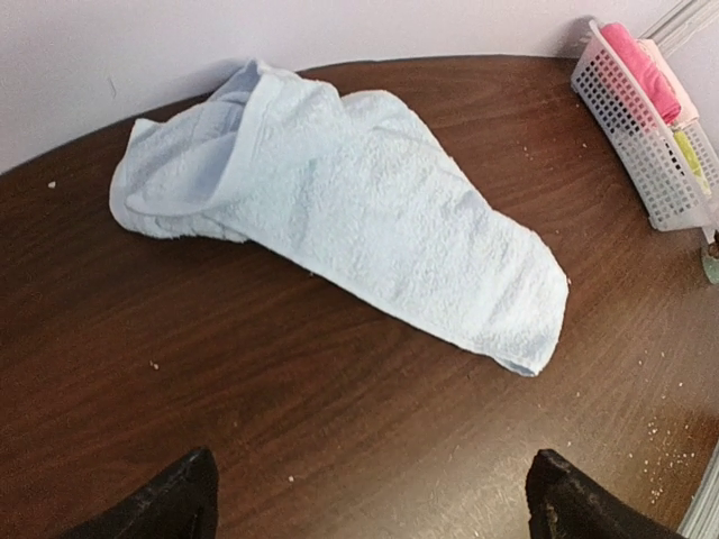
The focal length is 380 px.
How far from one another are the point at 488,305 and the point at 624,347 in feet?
0.714

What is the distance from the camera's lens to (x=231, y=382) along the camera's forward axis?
0.218m

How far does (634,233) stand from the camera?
424mm

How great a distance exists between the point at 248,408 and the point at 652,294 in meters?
0.489

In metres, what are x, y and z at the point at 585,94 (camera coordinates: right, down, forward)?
(0.327, -0.282, 0.459)

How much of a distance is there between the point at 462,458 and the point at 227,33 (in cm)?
36.1

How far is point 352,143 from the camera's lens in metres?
0.239

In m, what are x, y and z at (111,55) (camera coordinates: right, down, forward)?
(-0.173, -0.152, 0.182)

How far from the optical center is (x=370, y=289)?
244 millimetres

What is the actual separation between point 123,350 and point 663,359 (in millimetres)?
568

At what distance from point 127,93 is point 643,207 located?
637 millimetres

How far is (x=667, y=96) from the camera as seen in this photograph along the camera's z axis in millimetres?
353

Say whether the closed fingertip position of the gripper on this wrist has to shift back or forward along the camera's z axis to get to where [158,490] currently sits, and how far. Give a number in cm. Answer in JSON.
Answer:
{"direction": "back", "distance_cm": 2.6}

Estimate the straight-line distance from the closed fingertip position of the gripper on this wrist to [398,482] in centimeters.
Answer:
16.6

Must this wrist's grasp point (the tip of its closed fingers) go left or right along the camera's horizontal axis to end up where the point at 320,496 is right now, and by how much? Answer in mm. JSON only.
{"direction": "left", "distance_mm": 32}

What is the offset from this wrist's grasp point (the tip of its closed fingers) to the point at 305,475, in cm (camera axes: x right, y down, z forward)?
(-4.2, 7.0, 12.3)

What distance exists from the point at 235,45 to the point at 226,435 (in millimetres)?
278

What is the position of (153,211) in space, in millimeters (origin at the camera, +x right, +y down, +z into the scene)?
(-122, -40, 188)

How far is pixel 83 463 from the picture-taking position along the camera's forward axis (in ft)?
0.556

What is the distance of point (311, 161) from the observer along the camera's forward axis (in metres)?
0.220

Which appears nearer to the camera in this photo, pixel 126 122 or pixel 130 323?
pixel 130 323

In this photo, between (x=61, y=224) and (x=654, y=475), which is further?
(x=654, y=475)

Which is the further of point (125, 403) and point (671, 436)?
point (671, 436)

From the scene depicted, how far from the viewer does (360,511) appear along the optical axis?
220mm

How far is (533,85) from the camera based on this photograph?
17.06 inches

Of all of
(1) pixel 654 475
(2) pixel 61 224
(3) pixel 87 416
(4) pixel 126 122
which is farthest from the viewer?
(1) pixel 654 475

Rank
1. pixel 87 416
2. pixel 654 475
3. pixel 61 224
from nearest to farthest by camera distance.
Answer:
pixel 87 416 → pixel 61 224 → pixel 654 475
